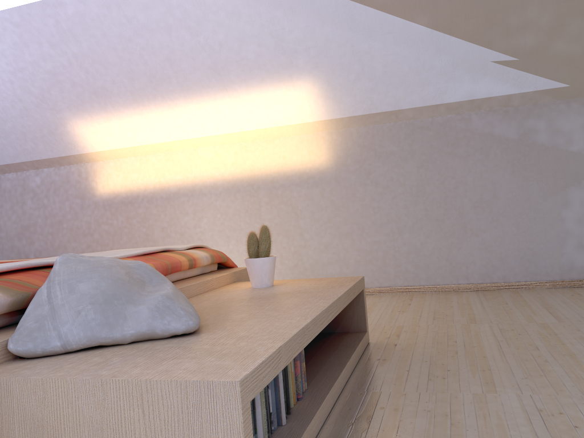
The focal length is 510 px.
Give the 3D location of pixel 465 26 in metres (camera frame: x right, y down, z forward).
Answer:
(1.07, -1.18, 3.10)

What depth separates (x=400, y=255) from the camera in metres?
3.66

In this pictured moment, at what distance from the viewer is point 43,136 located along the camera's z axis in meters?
4.28

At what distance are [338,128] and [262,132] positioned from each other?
23.2 inches

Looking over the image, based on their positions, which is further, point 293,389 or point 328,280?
point 328,280

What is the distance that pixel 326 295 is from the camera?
1.83m

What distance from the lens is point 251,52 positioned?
3.44 m

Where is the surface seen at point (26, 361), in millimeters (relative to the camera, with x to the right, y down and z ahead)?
(-624, 335, 1189)

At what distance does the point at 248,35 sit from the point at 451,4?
1289 millimetres

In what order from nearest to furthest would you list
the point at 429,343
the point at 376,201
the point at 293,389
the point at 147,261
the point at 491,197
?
the point at 293,389 < the point at 147,261 < the point at 429,343 < the point at 491,197 < the point at 376,201

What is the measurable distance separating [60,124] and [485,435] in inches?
156

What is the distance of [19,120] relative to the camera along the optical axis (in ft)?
13.7

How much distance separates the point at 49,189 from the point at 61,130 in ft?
2.07

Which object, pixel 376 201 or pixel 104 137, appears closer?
pixel 376 201

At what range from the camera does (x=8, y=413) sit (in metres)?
1.06

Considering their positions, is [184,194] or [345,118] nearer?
[345,118]

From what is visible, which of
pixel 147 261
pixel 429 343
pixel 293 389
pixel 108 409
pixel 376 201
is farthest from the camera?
pixel 376 201

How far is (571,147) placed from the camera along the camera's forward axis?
333 centimetres

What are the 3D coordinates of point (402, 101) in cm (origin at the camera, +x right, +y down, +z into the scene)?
(77, -82, 353)

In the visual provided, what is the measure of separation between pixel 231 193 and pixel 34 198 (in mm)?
1935

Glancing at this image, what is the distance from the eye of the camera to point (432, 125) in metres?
3.58

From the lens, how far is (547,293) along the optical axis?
3174mm

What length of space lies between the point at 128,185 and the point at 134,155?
0.26 metres
